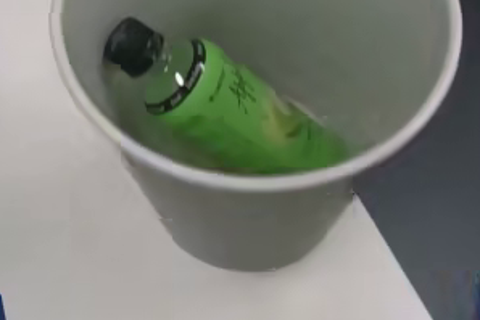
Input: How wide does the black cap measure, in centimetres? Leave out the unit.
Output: 3.1
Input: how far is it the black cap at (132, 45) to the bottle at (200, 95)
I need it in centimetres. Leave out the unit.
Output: 5.2
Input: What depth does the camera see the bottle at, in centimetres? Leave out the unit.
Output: 40.1
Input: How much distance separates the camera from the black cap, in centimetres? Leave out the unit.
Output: 39.6
